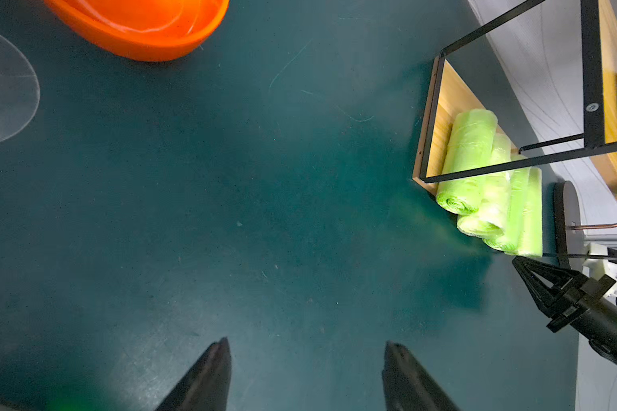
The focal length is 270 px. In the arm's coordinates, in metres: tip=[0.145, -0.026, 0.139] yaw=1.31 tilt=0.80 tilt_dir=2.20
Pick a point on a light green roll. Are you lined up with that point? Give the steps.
Light green roll: pixel (471, 140)
Going straight down, the gripper lands at: (214, 296)
Error right in the image ≈ 0.305 m
Error up in the image ≈ 0.159 m
Image right, in the arm's axes = (cos(yaw), sin(yaw)) = (cos(1.31), sin(1.31)) = (0.258, 0.966)
Image up, in the arm's axes = (-sin(yaw), cos(yaw)) = (-0.966, 0.258)
Move = error right × image right + error up × image up = 0.305 × (0.258, 0.966) + 0.159 × (-0.966, 0.258) = (-0.075, 0.336) m
New position = tip + move = (0.145, -0.026) + (-0.075, 0.336) = (0.070, 0.310) m
Distance to move = √((-0.075)² + 0.336²) = 0.344 m
Lined up (within 0.02 m)? 0.344 ≥ 0.02, so no
